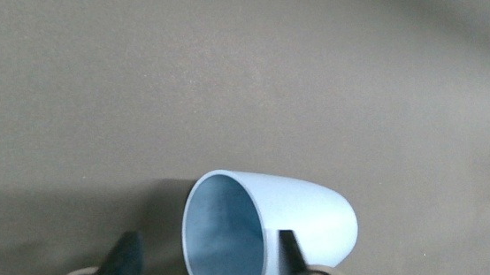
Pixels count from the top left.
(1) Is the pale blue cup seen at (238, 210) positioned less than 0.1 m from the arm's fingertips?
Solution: Yes
